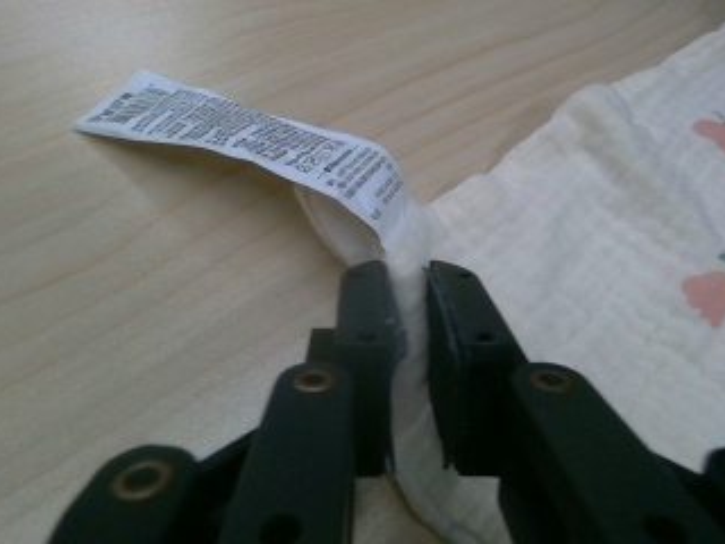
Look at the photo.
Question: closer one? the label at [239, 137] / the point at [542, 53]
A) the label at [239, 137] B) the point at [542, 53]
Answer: A)

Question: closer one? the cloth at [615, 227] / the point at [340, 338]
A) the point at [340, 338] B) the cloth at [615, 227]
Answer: A)

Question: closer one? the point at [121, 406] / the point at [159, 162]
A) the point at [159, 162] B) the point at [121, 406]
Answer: B)

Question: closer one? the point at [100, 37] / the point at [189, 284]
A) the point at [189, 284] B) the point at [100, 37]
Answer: A)

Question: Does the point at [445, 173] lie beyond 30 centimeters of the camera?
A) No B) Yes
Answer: A)

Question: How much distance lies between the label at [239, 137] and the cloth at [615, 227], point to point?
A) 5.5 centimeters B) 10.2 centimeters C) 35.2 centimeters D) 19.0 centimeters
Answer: B)

